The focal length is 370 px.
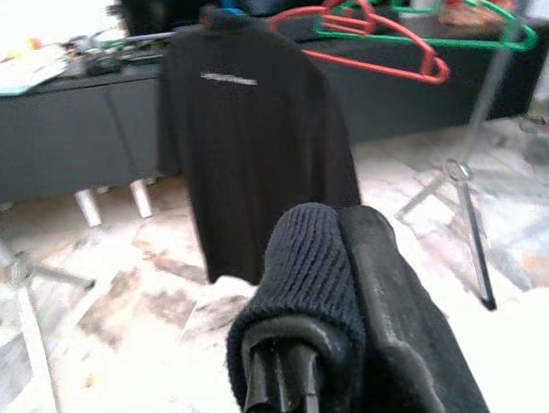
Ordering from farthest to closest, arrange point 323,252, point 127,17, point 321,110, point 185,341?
point 127,17 > point 185,341 > point 321,110 > point 323,252

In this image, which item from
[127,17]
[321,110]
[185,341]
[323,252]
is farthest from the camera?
[127,17]

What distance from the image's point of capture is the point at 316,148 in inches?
21.81

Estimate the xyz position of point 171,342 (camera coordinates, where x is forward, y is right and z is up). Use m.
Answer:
(0.940, -0.262, -0.346)

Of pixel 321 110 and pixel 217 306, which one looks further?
pixel 217 306

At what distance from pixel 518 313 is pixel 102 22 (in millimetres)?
1561

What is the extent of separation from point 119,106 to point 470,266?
111.6 centimetres

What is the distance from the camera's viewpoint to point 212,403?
32.09 inches

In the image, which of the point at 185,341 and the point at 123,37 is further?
the point at 123,37

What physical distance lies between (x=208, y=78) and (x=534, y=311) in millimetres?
974

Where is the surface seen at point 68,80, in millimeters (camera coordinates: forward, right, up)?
(1008, -565, 346)

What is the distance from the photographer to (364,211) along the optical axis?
85 millimetres

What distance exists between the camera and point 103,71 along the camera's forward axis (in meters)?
1.037

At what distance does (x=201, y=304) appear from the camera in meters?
1.033

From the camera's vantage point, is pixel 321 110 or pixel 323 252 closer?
pixel 323 252

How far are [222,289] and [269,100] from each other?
662 millimetres

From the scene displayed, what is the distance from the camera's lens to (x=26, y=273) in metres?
0.790

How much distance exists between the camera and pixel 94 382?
2.848ft

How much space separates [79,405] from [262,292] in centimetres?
97.8

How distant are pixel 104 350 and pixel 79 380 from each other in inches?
3.23

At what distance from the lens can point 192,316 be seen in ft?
3.284

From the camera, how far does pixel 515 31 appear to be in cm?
61.0

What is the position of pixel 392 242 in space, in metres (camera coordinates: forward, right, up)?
(0.078, 0.025, -0.007)
